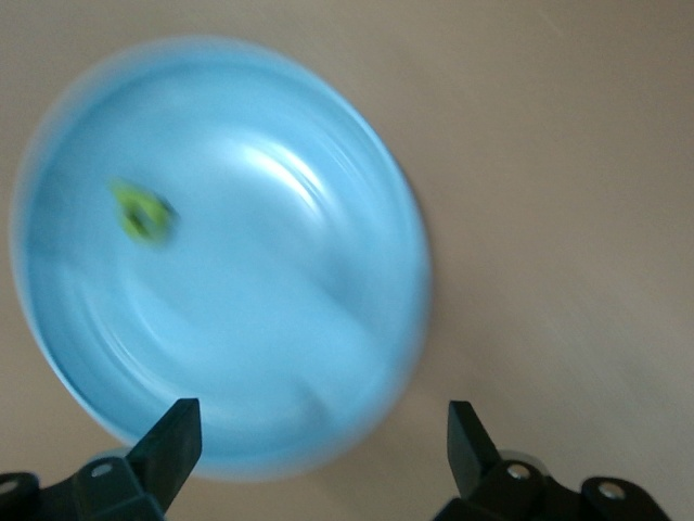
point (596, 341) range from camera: 19.9cm
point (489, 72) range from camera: 18.9cm
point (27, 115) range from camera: 22.1cm
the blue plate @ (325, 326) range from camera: 20.8cm
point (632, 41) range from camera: 18.0cm
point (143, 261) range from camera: 21.9cm
